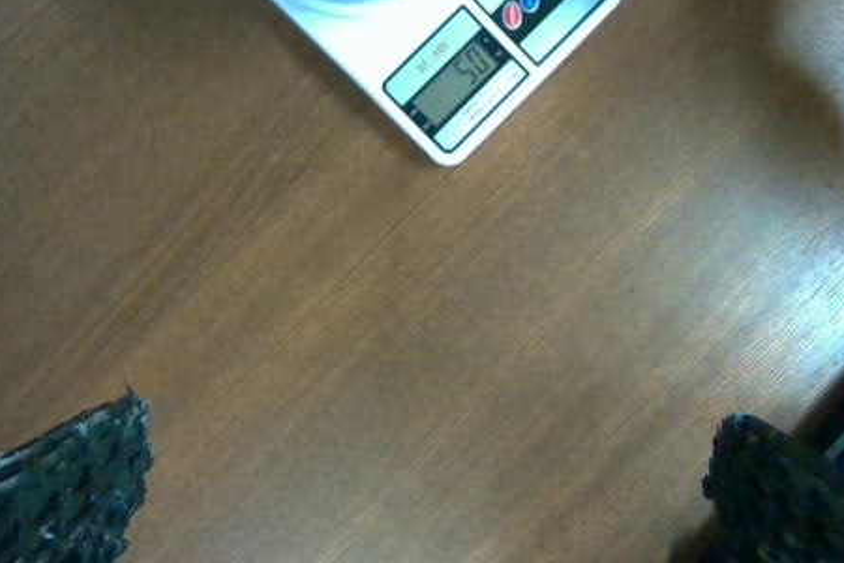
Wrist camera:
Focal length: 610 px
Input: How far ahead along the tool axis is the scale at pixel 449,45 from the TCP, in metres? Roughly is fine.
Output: 0.29 m
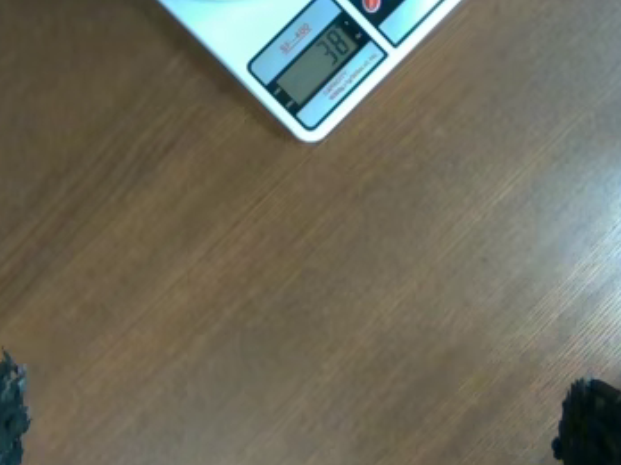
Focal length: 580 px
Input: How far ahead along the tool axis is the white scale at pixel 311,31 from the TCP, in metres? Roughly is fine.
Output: 0.29 m
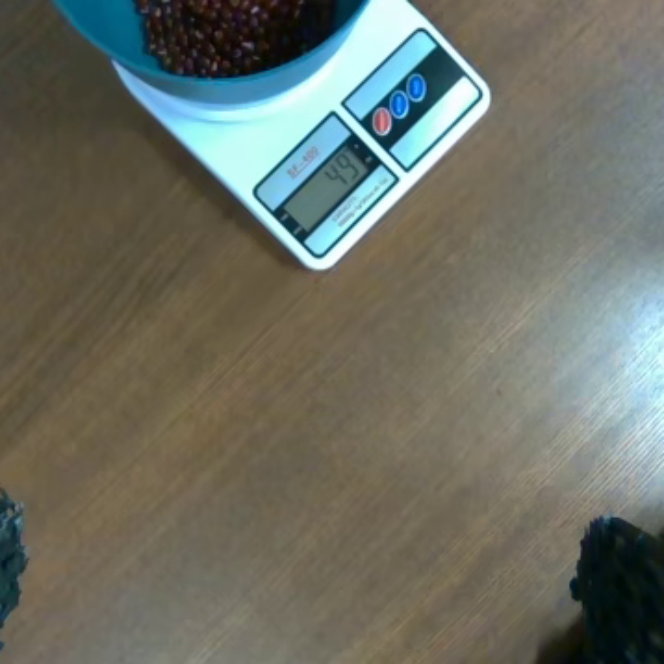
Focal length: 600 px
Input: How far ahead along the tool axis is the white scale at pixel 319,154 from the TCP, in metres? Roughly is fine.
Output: 0.29 m
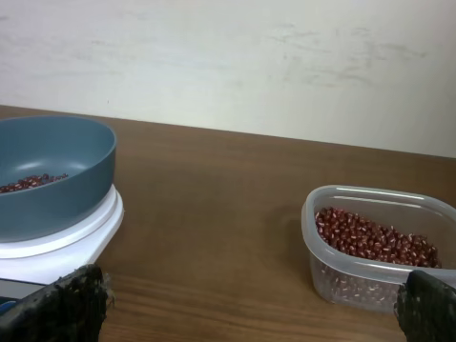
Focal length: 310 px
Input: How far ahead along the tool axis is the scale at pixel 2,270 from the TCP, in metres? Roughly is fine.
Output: 0.13 m
